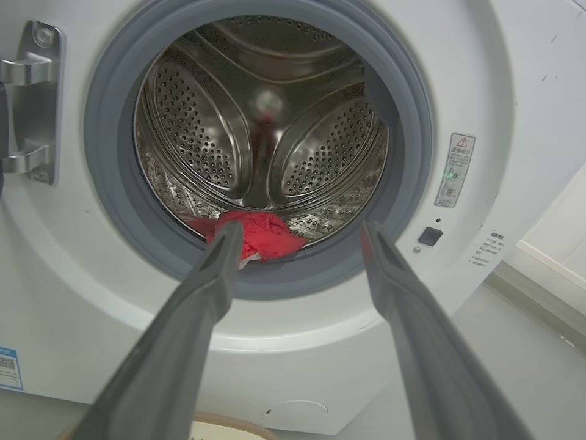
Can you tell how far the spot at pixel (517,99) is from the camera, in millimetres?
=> About 259mm.
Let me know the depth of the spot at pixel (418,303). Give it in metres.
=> The spot at pixel (418,303) sits about 0.070m away.
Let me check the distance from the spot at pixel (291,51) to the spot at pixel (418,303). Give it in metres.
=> Looks like 0.617m.
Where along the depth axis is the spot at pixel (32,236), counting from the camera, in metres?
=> 0.317m.
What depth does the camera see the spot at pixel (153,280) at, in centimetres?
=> Roughly 37.8cm.
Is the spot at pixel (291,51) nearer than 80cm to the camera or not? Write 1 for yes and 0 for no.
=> 1
